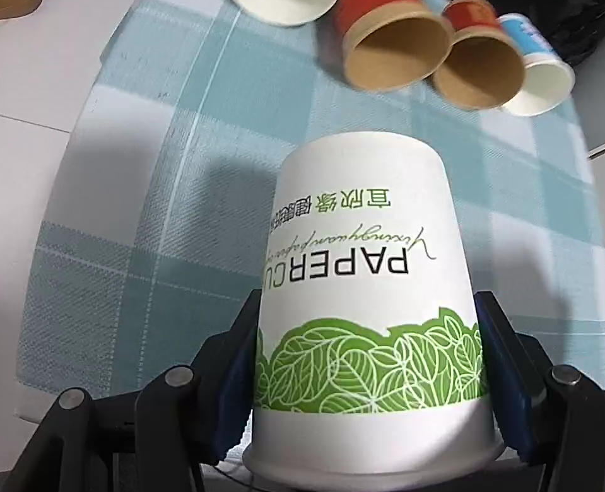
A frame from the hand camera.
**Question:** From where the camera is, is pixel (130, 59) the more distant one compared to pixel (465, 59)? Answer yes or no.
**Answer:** no

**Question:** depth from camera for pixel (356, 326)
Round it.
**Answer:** 7cm

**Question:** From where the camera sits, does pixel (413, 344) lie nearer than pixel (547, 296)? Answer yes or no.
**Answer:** yes

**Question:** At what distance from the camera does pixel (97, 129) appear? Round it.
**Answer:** 16cm

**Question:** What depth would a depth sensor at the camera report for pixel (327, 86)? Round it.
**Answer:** 22cm

